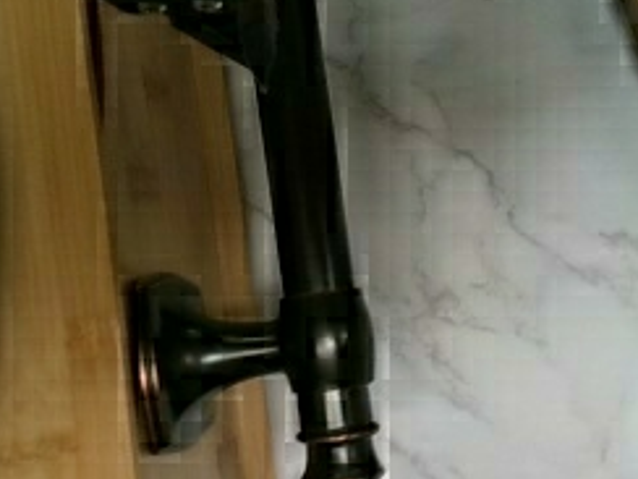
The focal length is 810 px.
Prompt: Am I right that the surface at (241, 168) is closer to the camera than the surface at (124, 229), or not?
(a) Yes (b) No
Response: b

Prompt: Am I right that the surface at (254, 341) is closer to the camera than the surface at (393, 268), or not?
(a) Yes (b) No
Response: a

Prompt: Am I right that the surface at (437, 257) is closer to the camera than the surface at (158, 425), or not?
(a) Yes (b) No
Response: b

